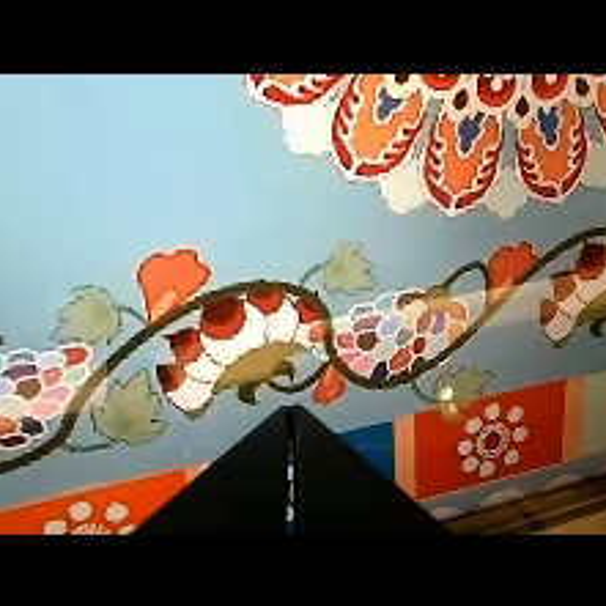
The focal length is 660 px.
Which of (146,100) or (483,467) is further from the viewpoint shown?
(483,467)

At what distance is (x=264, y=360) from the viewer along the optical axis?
0.392m

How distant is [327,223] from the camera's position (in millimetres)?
377

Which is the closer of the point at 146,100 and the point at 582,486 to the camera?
the point at 146,100

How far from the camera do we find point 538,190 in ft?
1.346

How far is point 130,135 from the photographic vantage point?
13.01 inches

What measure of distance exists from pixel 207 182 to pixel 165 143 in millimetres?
29

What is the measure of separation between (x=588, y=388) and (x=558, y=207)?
0.139 m

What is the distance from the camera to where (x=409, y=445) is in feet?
1.448

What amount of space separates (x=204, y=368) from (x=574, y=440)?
28.1 cm

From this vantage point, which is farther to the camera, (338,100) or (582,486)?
(582,486)

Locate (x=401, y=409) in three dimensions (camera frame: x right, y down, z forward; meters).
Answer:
(0.064, 0.070, 0.431)

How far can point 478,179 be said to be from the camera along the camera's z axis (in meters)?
0.396

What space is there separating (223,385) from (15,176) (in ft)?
0.528

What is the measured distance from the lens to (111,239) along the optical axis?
34.4cm

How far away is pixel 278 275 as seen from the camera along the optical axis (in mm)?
378

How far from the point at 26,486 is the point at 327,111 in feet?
0.892

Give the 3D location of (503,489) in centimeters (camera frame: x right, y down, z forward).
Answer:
(14.4, 13.4, 47.5)

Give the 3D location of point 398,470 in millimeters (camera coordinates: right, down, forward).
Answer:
(65, 113, 444)

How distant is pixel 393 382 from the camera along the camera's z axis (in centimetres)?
42.2

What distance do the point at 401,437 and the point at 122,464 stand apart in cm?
18.0
